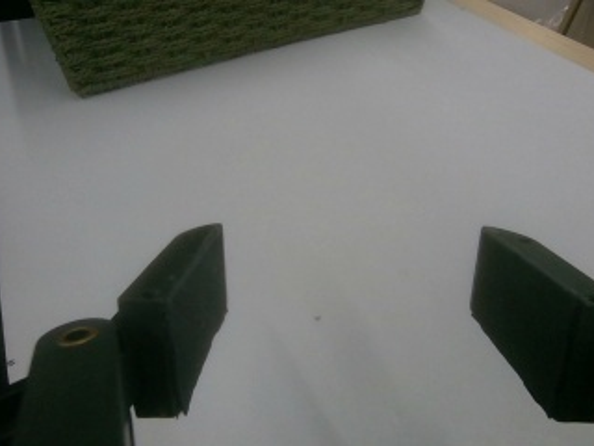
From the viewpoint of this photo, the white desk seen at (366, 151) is 29.5 centimeters away.
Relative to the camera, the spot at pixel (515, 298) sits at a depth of 8.3 centimeters.
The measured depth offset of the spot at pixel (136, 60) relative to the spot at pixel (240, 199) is 7.8 centimeters.
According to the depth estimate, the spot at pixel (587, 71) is 36.8 centimeters from the camera.
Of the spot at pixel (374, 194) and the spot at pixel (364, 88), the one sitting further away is the spot at pixel (364, 88).
